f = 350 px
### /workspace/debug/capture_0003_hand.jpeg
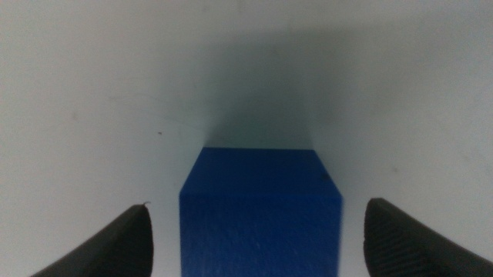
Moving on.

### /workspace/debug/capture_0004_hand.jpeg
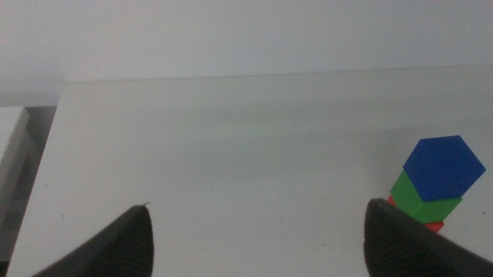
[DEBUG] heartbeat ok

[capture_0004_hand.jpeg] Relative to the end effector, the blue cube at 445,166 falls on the right.
